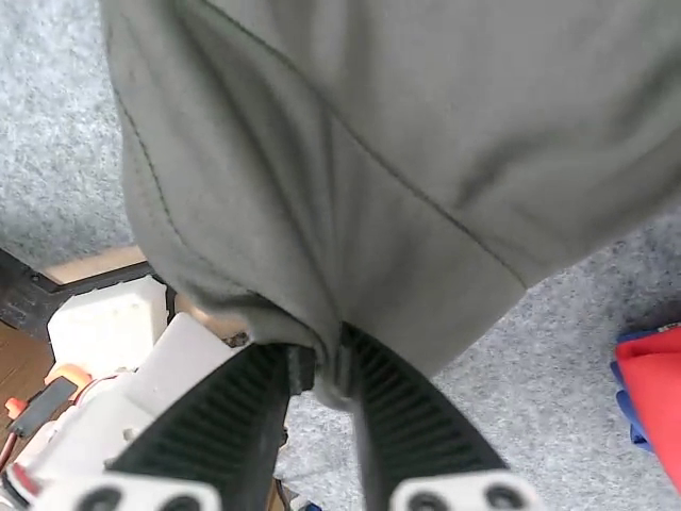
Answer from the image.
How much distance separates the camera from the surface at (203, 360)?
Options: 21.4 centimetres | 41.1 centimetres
21.4 centimetres
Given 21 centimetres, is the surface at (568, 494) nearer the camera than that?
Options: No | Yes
No
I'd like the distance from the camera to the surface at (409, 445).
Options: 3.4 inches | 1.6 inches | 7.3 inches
3.4 inches
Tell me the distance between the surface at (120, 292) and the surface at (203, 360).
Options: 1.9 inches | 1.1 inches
1.9 inches
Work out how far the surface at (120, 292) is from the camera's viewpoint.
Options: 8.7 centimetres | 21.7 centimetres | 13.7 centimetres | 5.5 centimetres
21.7 centimetres
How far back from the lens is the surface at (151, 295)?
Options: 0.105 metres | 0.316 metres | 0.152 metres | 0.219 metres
0.219 metres
